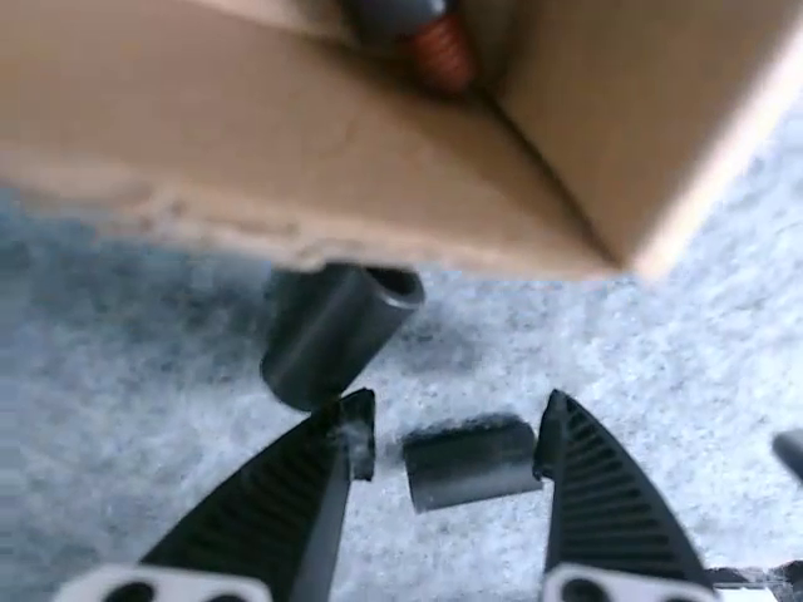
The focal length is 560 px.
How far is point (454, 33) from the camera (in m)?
0.075
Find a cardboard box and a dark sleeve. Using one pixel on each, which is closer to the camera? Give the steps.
Cardboard box: at (313, 139), depth ≈ 6.1 cm
Dark sleeve: at (472, 462), depth ≈ 14.0 cm
Compare the depths: 6.1 < 14.0
Answer: cardboard box
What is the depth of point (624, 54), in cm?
6.1
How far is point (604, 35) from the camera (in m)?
0.064
